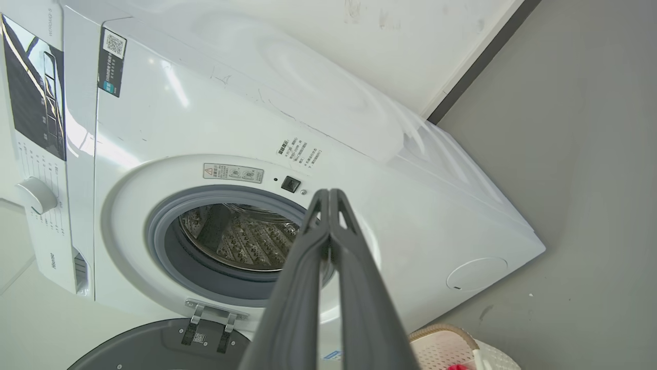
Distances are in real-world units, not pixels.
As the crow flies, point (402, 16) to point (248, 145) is 68.0 centimeters.
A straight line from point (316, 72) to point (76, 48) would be 36.4 centimeters long.
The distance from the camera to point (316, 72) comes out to 50.7 centimeters.
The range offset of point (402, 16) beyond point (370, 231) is 33.3 centimeters.
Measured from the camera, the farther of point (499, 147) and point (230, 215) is point (230, 215).
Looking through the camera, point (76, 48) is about 23.8 centimeters away.
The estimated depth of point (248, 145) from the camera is 29.9 centimeters.
